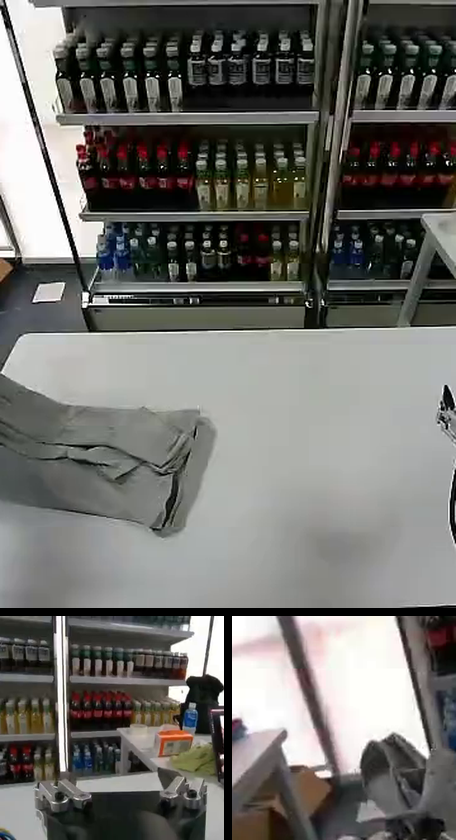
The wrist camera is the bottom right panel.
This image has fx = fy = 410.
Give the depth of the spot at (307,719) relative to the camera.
87.4in
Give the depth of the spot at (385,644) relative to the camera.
75.5in
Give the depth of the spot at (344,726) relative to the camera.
85.4in
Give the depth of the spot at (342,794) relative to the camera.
88.5in
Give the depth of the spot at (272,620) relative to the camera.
80.3in
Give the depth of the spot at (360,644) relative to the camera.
77.0in
